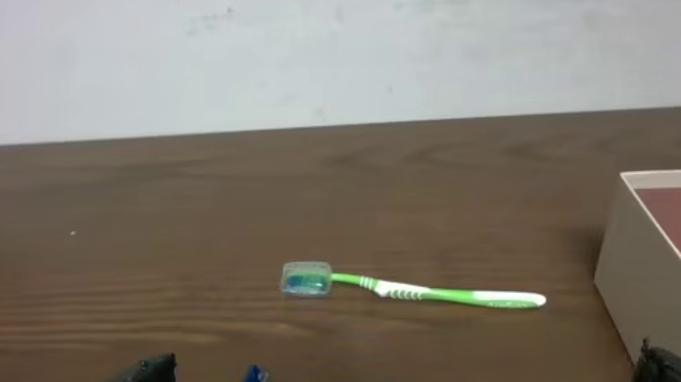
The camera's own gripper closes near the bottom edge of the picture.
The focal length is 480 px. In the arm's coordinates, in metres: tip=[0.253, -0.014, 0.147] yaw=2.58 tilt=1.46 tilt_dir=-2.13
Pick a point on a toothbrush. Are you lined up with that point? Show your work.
Toothbrush: pixel (309, 278)
Where the gripper would land, going straight down: below the picture
Offset right in the picture ≈ -0.065 m
Offset up in the picture ≈ 0.203 m
Picture right, in the arm's axes = (cos(yaw), sin(yaw)) = (cos(2.58), sin(2.58)) = (-0.846, 0.533)
Picture up, in the arm's axes = (-sin(yaw), cos(yaw)) = (-0.533, -0.846)
Move = offset right × picture right + offset up × picture up = -0.065 × (-0.846, 0.533) + 0.203 × (-0.533, -0.846) = (-0.053, -0.206) m
Goal = tip + move = (0.253, -0.014) + (-0.053, -0.206) = (0.200, -0.220) m
Length of the move = √((-0.053)² + (-0.206)²) = 0.213 m
Lined up (within 0.02 m)? 0.213 ≥ 0.02, so no
